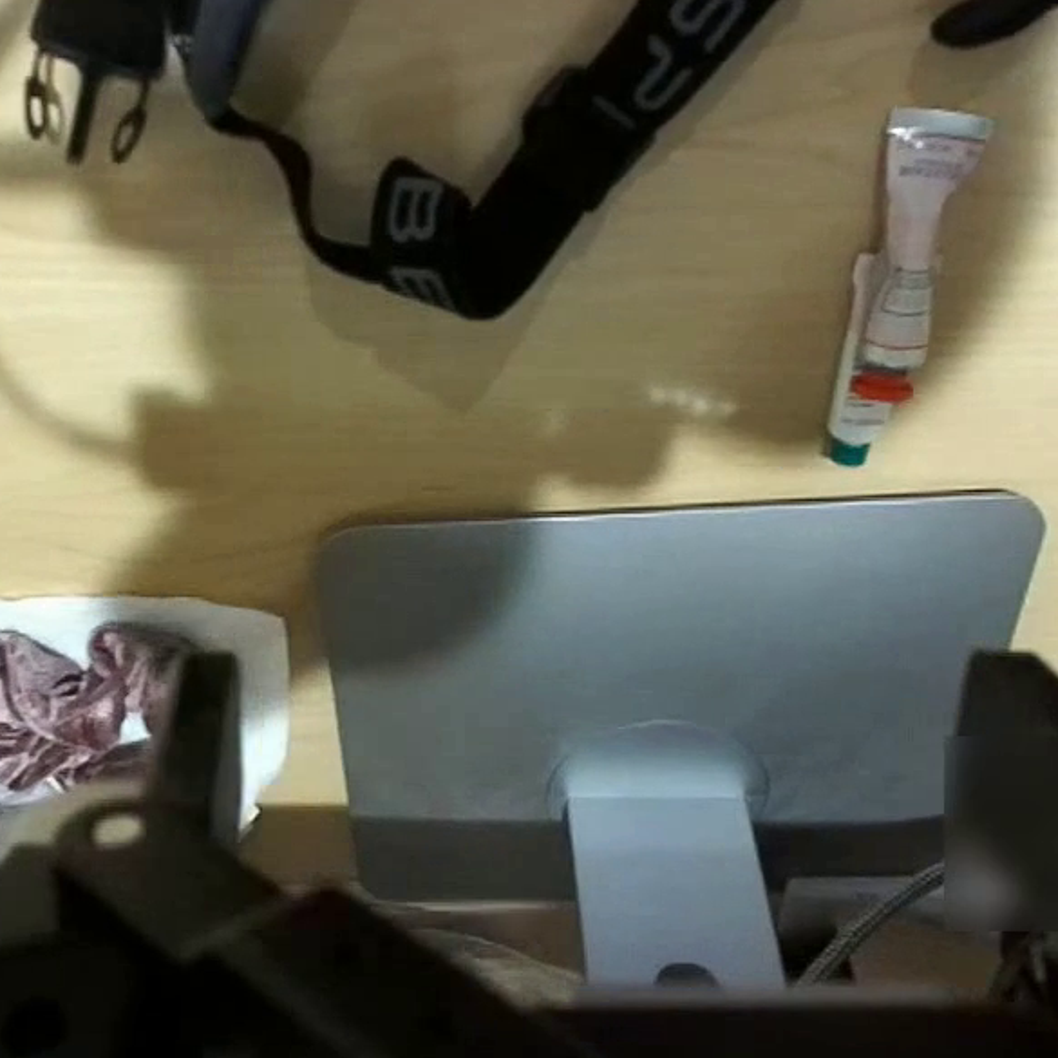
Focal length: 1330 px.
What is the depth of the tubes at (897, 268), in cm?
39.3
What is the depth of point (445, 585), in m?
0.466
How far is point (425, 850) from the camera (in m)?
0.555
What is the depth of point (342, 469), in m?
0.442
